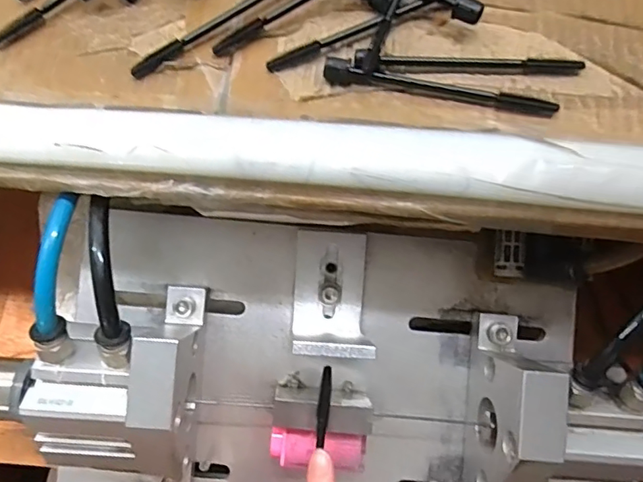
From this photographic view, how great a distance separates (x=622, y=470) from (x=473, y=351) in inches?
3.32

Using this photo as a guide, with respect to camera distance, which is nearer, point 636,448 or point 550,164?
point 550,164

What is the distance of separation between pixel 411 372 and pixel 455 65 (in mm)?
161

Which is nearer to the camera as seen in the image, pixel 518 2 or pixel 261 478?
pixel 518 2

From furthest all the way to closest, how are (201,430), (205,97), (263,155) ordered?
(201,430) > (205,97) > (263,155)

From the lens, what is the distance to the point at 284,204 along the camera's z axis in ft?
0.688

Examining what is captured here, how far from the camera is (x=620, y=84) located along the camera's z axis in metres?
0.230

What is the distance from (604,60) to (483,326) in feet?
0.458

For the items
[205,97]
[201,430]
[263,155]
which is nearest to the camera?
[263,155]

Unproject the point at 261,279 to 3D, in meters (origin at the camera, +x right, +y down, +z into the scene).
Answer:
(-0.034, 0.022, 0.285)

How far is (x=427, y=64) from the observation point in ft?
0.768

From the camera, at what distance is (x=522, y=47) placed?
0.238 meters

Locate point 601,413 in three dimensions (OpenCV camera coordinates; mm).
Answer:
(124, 77, 232)

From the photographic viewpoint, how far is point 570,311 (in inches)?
11.48

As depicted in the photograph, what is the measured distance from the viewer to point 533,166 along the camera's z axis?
201mm

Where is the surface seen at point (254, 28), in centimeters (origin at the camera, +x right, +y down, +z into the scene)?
(-3.1, -9.7, 23.4)

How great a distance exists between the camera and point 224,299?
0.920ft

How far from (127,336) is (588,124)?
0.707 ft

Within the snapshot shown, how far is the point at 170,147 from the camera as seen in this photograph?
0.659ft

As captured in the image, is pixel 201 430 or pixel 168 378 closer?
pixel 168 378

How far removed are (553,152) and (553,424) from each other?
11.4 cm

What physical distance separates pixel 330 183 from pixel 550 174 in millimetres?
85

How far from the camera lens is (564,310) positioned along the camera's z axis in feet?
0.958
